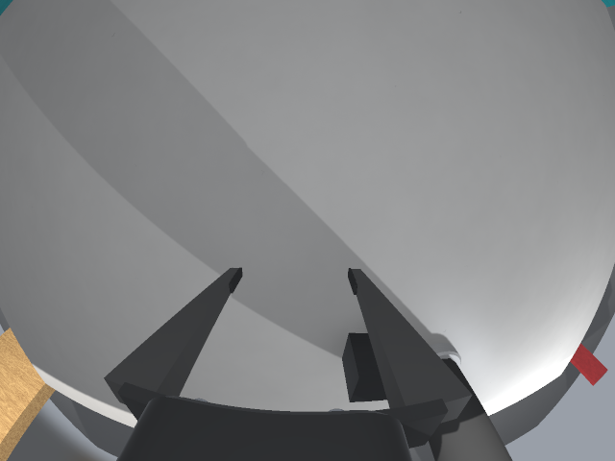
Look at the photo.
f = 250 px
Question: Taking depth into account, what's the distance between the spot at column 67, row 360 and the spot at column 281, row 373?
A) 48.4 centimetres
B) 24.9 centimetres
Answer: A)

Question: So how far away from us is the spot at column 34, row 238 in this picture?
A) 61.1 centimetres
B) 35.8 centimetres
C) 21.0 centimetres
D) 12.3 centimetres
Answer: C)

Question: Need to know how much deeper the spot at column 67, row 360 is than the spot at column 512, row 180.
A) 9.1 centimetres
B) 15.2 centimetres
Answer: A)

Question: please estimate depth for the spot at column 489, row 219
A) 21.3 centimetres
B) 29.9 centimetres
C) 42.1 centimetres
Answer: A)

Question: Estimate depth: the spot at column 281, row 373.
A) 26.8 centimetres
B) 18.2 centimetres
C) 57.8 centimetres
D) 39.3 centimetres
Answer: A)

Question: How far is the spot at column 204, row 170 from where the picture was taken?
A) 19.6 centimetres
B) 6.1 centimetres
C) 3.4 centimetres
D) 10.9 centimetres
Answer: A)

